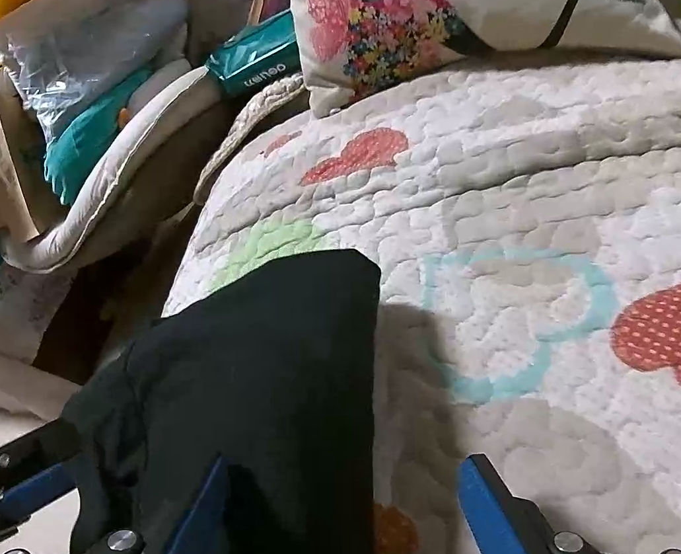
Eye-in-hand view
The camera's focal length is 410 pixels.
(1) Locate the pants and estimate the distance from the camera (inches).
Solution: column 277, row 425, 5.0 inches
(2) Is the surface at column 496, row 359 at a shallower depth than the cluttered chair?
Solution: Yes.
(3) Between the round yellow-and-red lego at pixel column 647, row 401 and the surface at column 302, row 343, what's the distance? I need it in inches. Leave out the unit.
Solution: Not in view.
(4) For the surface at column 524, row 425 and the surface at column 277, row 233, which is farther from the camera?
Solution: surface at column 277, row 233
